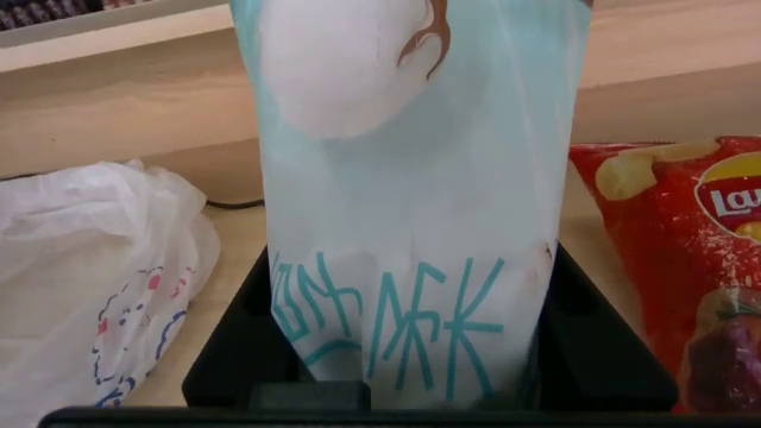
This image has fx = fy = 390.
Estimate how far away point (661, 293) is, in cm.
20.7
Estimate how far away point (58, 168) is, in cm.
54.8
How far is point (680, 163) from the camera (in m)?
0.232
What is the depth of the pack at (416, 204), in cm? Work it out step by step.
Real size: about 5.6 cm
Edge pixels: (266, 204), (561, 204)
Apparent size = 561 - 266 = 295 px
Distance from the camera = focal length * real size / apparent size = 390 * 5.6 / 295 = 7.4 cm
